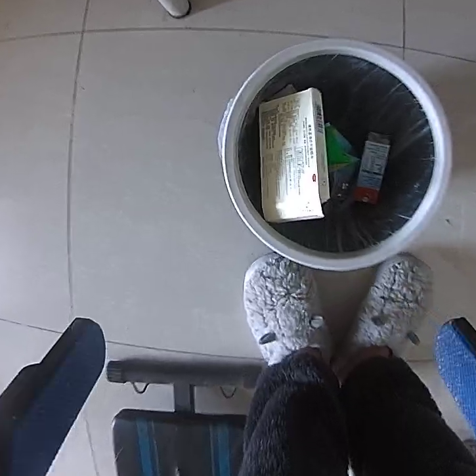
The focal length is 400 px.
**Which side of the photo is the white round trash bin at (440, 165) not on, left or right?
(a) right
(b) left**
(b)

**Which side of the image is free of the white round trash bin at (440, 165), right or left?
(a) left
(b) right**
(a)

